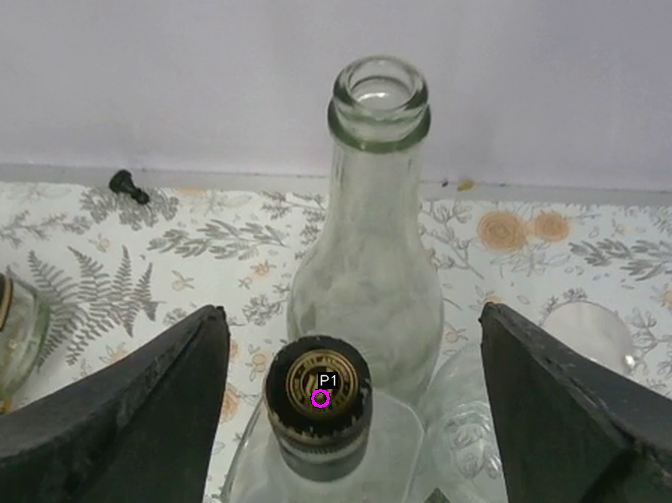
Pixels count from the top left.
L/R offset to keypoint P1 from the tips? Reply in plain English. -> For keypoint P1: 8 millimeters to the left.
